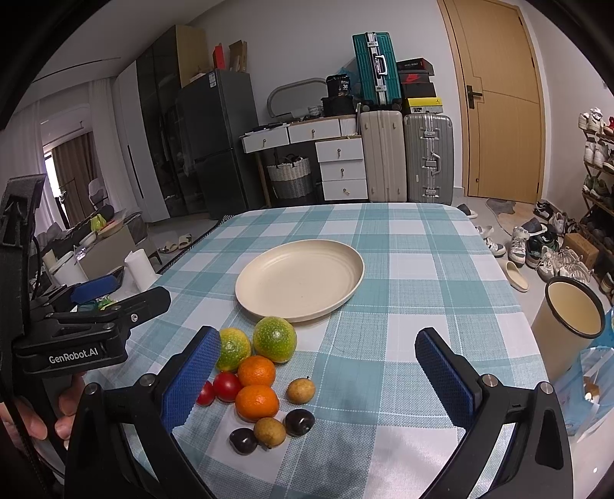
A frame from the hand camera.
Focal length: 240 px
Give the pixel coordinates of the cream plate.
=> (299, 280)
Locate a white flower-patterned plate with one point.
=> I don't see a white flower-patterned plate.
